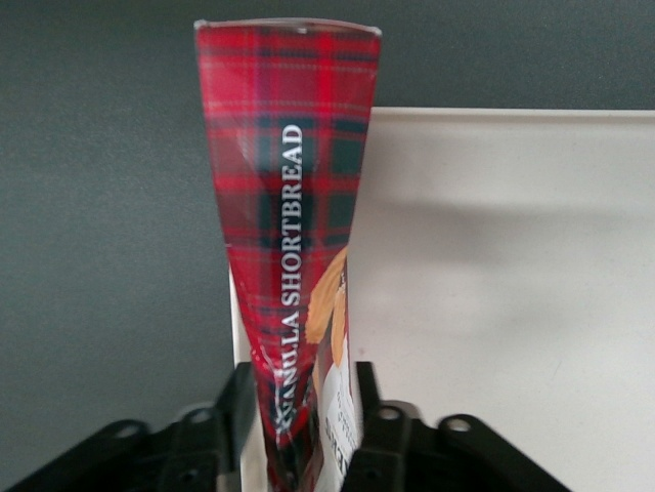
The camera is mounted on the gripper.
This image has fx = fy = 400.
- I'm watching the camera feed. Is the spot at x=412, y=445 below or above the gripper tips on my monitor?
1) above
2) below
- 2
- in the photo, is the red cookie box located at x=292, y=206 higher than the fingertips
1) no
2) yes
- 2
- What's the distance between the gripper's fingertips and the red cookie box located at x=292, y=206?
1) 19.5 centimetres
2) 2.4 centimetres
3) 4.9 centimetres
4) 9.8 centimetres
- 4
